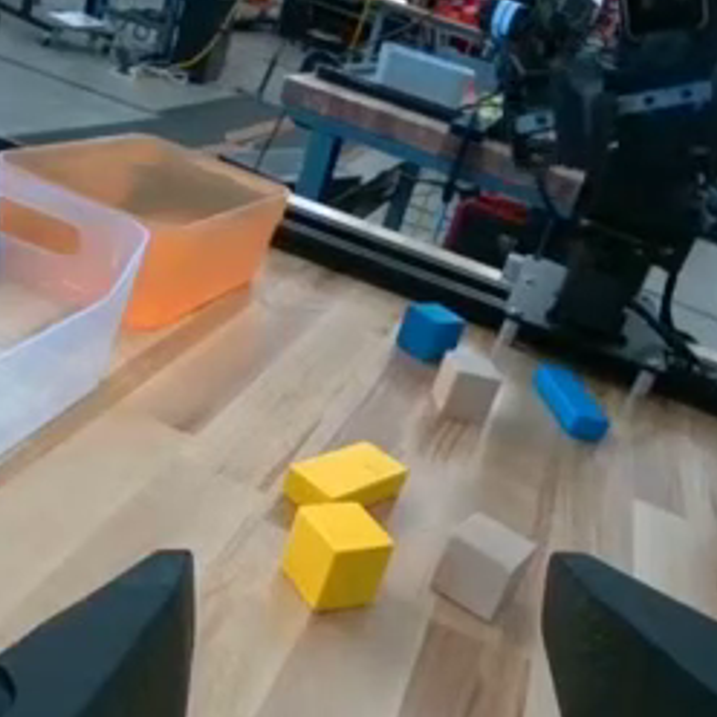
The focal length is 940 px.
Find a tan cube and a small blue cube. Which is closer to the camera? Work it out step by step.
Tan cube: at (490, 553), depth: about 38.7 cm
Small blue cube: at (432, 325), depth: about 62.8 cm
Depths: 38.7 < 62.8
Answer: tan cube
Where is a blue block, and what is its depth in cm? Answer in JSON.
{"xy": [573, 409], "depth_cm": 60.1}
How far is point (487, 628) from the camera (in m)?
0.39
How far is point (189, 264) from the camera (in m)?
0.56
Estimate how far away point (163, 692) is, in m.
0.09
